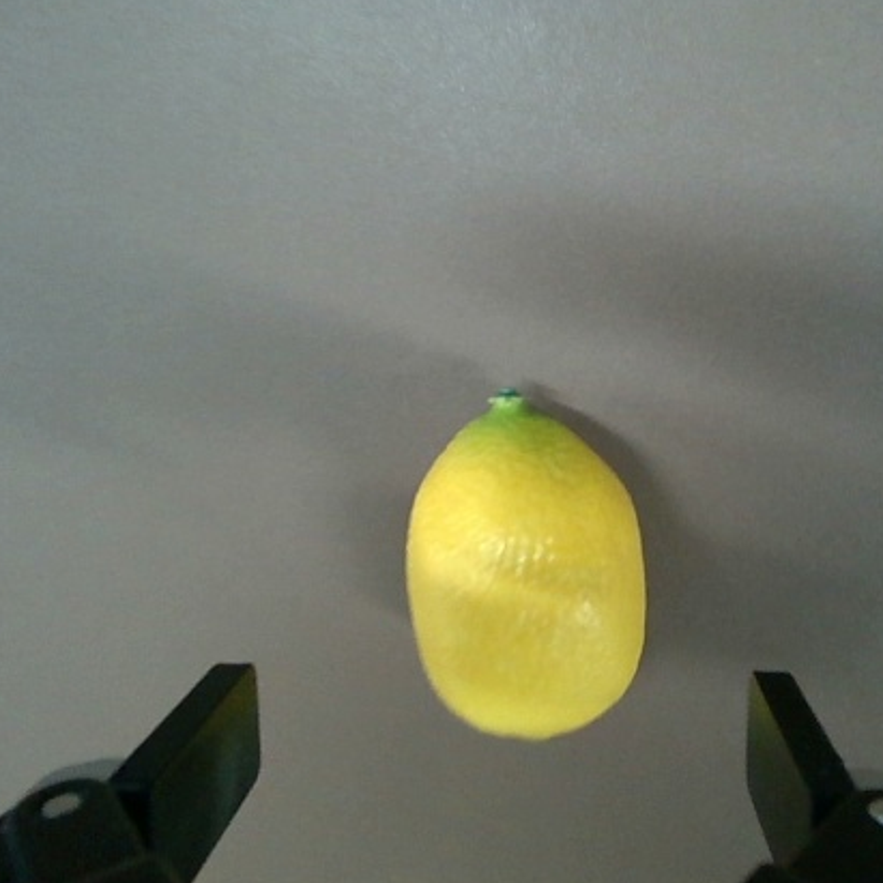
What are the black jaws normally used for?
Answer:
Gripping objects
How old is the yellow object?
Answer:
Can't tell from the photo
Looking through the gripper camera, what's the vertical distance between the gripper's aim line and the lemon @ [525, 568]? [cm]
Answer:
2.0 cm up
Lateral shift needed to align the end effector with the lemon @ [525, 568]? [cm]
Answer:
0.3 cm to the right
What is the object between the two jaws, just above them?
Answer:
A lemon, possibly artificial
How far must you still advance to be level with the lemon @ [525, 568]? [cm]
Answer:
3.1 cm
